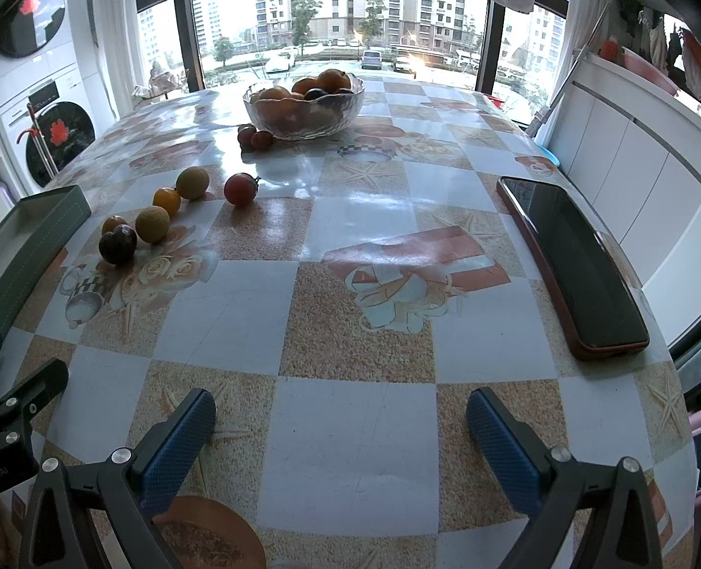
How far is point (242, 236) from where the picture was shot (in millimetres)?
173

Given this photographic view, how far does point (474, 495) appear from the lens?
0.280 ft

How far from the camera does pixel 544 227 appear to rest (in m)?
0.174

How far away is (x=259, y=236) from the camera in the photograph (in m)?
0.173

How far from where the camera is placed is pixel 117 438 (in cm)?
9.1

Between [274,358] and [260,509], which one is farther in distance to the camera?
[274,358]

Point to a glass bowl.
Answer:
[305, 104]

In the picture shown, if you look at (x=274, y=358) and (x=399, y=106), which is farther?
(x=399, y=106)

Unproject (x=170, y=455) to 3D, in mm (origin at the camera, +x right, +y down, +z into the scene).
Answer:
(-53, 49, 65)

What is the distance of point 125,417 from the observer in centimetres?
9.8

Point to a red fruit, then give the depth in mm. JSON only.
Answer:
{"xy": [239, 188], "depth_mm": 183}

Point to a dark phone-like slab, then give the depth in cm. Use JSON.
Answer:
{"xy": [573, 262], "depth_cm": 15.3}

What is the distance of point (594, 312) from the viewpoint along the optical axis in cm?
12.9

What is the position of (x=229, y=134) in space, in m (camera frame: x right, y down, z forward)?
(-0.137, -0.176, 0.292)

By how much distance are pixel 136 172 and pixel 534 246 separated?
14.97 inches

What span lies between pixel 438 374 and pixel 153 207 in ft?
0.646

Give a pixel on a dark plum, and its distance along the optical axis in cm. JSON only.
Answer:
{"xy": [118, 244], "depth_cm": 14.8}

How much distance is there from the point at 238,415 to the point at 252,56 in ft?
10.202

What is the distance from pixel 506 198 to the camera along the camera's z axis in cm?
20.1

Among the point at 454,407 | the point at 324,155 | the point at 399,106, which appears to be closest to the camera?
the point at 454,407

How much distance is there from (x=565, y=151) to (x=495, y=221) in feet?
5.995
